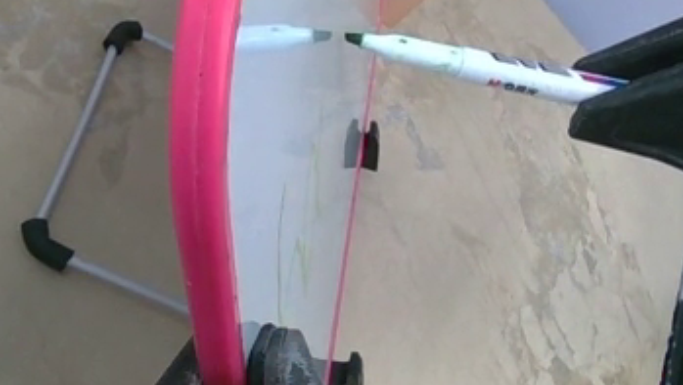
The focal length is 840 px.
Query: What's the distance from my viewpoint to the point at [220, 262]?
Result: 109 millimetres
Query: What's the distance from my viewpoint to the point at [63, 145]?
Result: 383 millimetres
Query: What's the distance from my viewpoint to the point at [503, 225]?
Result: 599 millimetres
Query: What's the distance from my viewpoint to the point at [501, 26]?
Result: 765 millimetres
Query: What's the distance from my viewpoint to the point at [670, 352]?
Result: 668 millimetres
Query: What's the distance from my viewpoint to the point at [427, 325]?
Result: 492 millimetres
